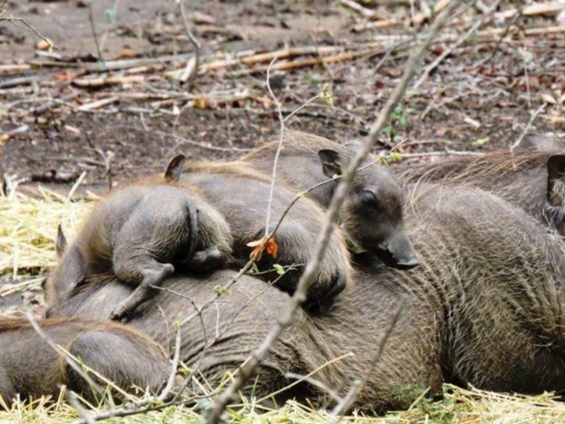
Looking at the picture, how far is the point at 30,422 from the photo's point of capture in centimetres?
750

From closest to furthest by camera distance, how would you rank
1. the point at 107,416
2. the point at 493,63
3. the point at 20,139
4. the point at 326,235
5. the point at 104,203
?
the point at 326,235 → the point at 107,416 → the point at 104,203 → the point at 20,139 → the point at 493,63

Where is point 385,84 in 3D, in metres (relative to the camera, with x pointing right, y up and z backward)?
(0.73, 0.90, -17.99)

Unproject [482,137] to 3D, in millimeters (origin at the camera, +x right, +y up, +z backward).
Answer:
(1232, 462, -15710)

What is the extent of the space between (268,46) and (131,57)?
1.14 metres

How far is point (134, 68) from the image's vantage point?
18.5 metres

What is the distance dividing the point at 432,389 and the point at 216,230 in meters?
1.26

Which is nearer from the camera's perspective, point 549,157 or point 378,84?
point 549,157

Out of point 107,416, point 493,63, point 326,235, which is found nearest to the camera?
point 326,235

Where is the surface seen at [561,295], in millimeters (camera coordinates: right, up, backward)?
(1023, -308, -9353)

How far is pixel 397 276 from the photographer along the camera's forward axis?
933cm

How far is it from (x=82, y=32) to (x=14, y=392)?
12.5 m

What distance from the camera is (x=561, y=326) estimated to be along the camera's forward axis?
9378 millimetres

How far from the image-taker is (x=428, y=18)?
809 inches

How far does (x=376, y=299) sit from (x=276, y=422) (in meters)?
1.69

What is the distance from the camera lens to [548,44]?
19.6 m

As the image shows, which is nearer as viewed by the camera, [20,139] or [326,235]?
[326,235]

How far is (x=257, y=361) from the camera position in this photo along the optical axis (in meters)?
4.56

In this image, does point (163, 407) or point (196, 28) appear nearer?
point (163, 407)

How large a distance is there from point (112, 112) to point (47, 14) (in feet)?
14.4

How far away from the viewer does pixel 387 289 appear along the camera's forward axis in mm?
9254

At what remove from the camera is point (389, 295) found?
9230mm

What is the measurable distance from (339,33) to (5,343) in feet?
41.8
